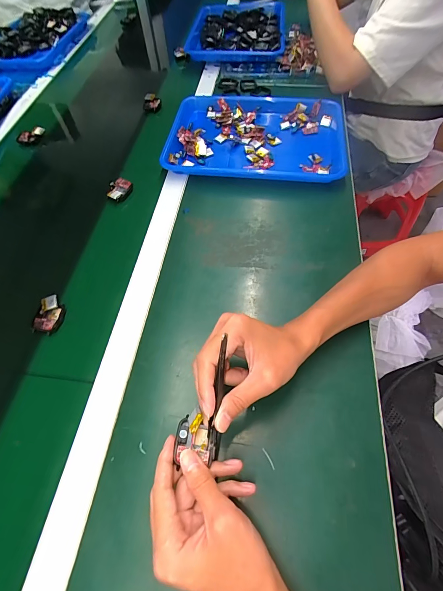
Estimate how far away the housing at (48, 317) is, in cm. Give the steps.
Endpoints: (56, 294), (40, 333)
Physical span: about 5.8 cm
Apparent span = sqrt((56 - 40)^2 + (333 - 294)^2) = 42 px
Focal length: about 310 px
Depth = focal length * physical span / apparent span = 310 * 5.8 / 42 = 42.8 cm
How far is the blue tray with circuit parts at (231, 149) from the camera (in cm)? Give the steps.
Endpoints: (165, 141), (348, 152)
Physical span: about 36.0 cm
Apparent span = sqrt((348 - 165)^2 + (152 - 141)^2) = 183 px
Depth = focal length * physical span / apparent span = 310 * 36.0 / 183 = 61.0 cm
